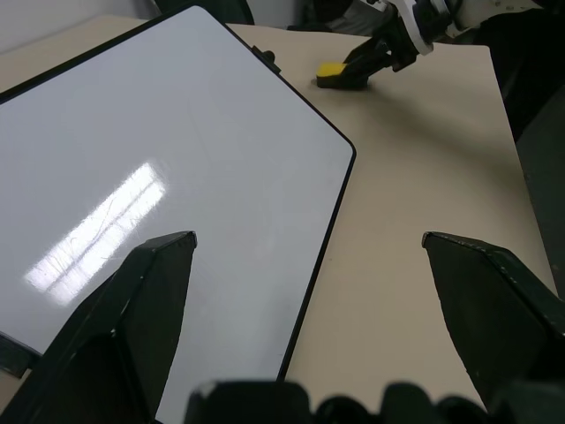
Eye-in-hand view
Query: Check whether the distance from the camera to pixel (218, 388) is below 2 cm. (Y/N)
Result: N
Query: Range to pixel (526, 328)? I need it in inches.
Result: Pixel (526, 328) sits about 2.5 in away.
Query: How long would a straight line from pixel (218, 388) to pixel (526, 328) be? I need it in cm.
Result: I get 5.6 cm.
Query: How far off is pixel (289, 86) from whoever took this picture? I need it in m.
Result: The camera is 0.331 m from pixel (289, 86).
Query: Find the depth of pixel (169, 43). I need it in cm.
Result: About 25.2 cm.
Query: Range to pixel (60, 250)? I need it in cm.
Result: The camera is 15.0 cm from pixel (60, 250).
